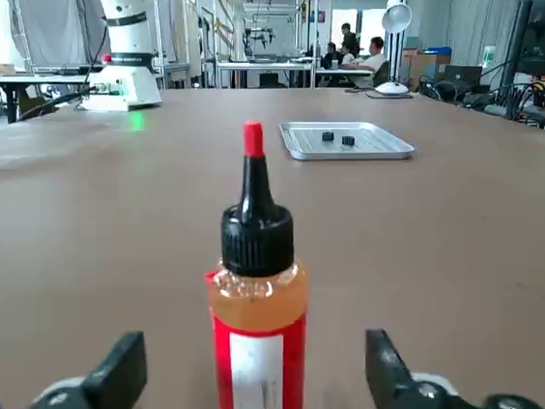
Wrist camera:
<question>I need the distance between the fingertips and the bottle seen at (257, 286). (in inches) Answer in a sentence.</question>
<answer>Distance from the claw tips to the bottle seen at (257, 286) is estimated at 2.0 in.</answer>
